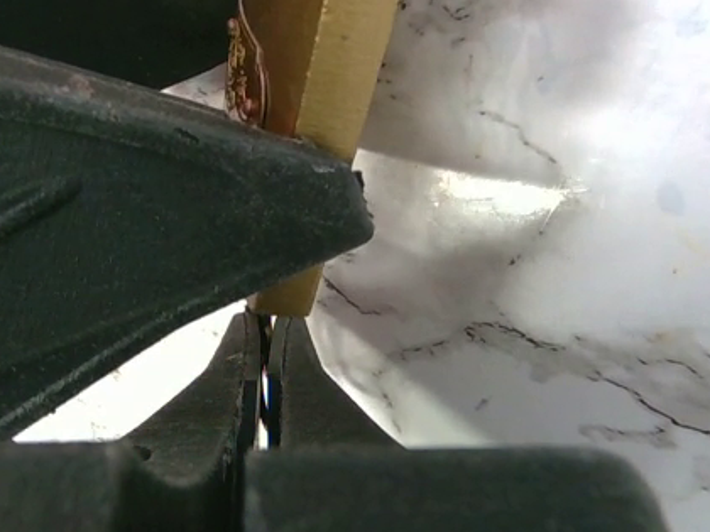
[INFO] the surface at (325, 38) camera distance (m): 0.074
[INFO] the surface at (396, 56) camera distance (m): 0.127
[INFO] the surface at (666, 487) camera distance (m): 0.118
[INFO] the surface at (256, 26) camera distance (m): 0.093
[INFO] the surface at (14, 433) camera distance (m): 0.080
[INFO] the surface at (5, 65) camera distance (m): 0.062
